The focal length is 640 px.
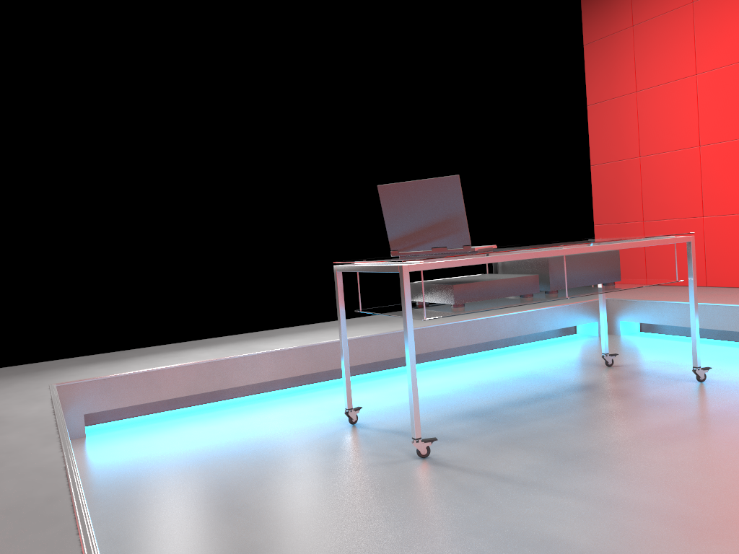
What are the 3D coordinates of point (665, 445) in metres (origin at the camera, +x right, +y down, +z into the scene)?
(1.00, 0.57, 2.16)

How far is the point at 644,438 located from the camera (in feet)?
7.38

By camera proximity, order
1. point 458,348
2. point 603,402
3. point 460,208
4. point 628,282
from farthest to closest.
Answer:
point 458,348
point 628,282
point 603,402
point 460,208

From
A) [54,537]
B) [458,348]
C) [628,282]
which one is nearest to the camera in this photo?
[54,537]

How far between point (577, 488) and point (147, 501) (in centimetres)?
132

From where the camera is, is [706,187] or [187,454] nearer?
[187,454]

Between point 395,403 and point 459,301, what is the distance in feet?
2.48

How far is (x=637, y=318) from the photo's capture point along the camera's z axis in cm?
416

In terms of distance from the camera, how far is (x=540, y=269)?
2.73 metres

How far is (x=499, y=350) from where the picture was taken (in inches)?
162

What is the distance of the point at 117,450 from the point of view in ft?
8.50

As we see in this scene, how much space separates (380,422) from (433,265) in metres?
0.83

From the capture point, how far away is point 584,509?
67.8 inches

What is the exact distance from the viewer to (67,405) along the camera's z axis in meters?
2.80

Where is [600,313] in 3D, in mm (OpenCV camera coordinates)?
(1223, 193, 3383)

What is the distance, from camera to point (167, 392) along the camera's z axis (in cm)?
300

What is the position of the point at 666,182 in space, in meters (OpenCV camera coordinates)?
(2.22, -0.71, 4.78)

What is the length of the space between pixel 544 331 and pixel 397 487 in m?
2.39

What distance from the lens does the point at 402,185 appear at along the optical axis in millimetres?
2397

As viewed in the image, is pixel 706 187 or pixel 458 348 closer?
pixel 458 348

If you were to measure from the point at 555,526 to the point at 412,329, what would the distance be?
0.79 metres

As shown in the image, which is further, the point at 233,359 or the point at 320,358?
the point at 320,358

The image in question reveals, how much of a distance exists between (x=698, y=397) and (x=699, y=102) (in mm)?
2667
